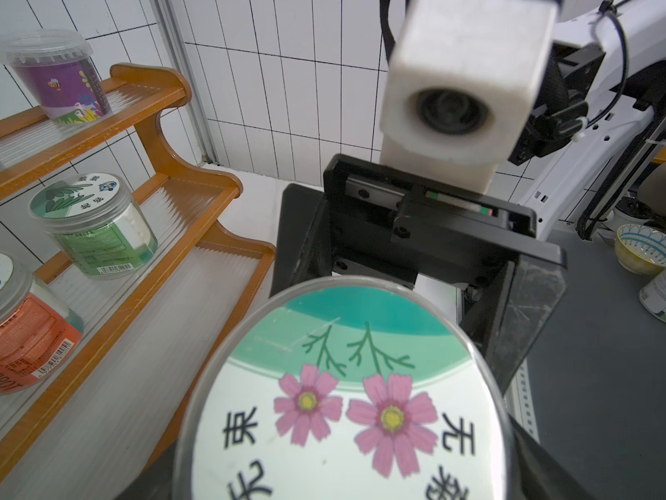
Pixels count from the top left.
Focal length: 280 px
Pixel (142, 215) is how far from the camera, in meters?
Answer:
Maybe 0.326 meters.
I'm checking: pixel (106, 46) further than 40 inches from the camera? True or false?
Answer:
False.
